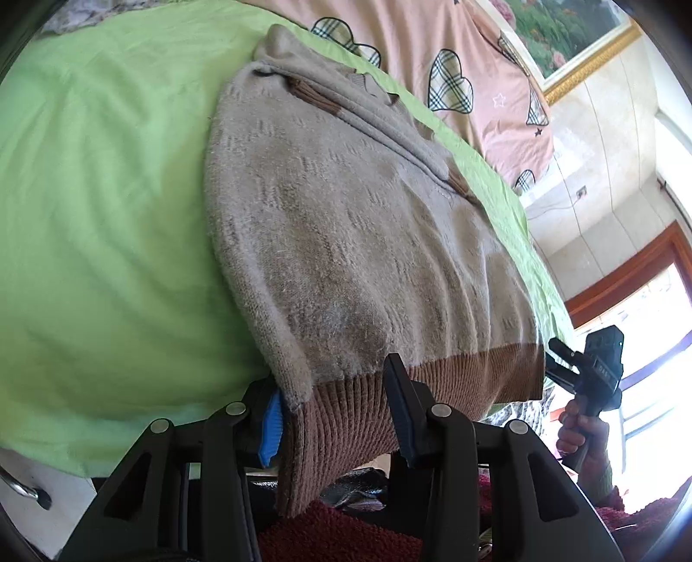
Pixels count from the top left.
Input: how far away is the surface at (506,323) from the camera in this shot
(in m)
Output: About 0.292 metres.
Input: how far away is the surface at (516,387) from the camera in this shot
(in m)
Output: About 0.263 metres.
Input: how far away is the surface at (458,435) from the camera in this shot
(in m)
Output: About 0.064 metres.
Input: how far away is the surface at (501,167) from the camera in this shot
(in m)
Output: About 0.777 metres.
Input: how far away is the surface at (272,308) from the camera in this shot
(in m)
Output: About 0.113 metres.
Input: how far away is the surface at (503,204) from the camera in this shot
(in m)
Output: About 0.753 metres.
